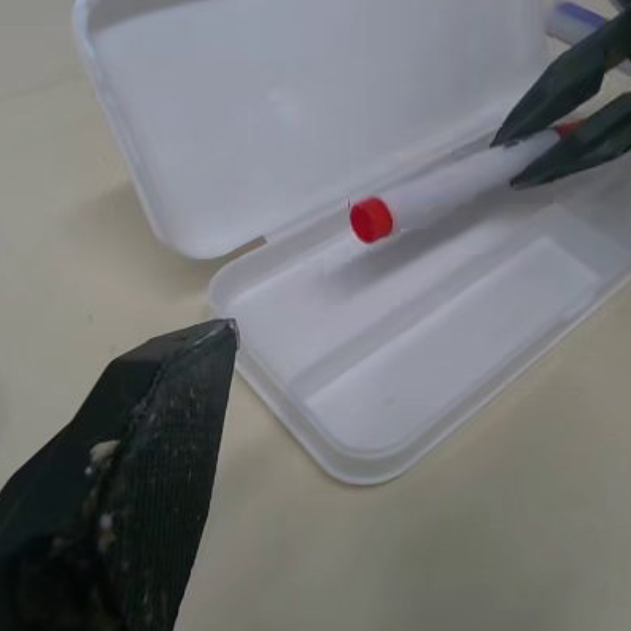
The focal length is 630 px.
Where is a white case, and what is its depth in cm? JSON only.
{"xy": [282, 77], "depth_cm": 21.4}
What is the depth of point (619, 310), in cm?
24.0
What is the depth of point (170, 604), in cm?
7.2
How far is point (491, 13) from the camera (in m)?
0.272
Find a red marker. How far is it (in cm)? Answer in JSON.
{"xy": [412, 204], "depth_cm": 21.6}
